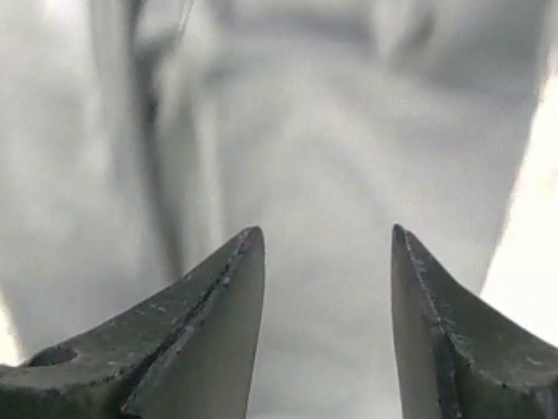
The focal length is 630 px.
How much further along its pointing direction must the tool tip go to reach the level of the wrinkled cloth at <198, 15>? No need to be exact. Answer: roughly 8cm
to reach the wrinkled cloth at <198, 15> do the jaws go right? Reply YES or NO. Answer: NO
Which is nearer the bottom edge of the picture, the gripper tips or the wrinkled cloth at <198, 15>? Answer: the gripper tips
